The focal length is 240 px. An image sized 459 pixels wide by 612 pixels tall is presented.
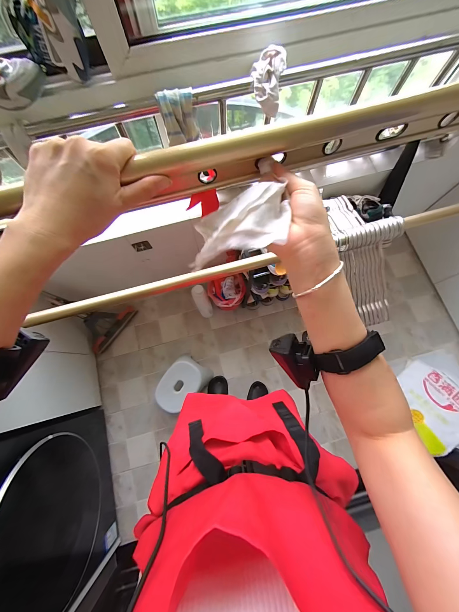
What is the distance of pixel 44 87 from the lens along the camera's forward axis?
1.660 feet

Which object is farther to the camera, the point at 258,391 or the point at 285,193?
the point at 258,391

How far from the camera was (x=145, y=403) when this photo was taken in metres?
1.395

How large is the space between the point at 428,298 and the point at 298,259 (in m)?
1.661

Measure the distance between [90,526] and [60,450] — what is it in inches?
16.36

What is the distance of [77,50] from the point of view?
46.9cm

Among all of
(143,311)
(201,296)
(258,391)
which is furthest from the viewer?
(143,311)

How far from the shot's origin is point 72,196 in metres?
0.187

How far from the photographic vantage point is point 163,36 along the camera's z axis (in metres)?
0.528

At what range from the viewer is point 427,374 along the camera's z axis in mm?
1163

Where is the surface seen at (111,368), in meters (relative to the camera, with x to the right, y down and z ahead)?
(-0.703, 0.369, 1.408)

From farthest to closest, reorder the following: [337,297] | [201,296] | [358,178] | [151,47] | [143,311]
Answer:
[143,311], [201,296], [358,178], [151,47], [337,297]

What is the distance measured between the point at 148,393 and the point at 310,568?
1361mm

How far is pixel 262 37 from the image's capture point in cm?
60.2

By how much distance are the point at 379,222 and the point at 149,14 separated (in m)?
0.668

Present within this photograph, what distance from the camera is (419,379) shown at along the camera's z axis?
1149mm

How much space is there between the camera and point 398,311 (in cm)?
146.3

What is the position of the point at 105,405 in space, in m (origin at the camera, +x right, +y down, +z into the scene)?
(-0.725, 0.581, 1.383)

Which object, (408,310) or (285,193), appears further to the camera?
(408,310)

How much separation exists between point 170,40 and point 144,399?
1.488 m

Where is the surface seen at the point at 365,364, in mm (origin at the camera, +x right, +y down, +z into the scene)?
(142, 61, 246)

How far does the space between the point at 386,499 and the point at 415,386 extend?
120.1 centimetres

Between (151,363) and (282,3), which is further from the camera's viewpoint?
(151,363)
